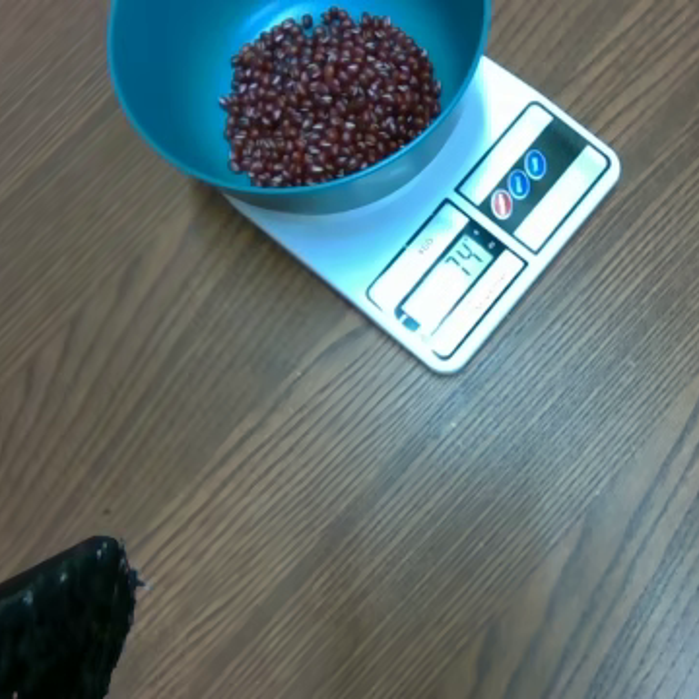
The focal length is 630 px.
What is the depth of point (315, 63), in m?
0.324
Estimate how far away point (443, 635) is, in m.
0.309
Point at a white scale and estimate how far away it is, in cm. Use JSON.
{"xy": [433, 259], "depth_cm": 32.7}
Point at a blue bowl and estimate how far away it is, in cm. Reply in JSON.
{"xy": [175, 37], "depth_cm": 30.5}
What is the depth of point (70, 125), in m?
0.384
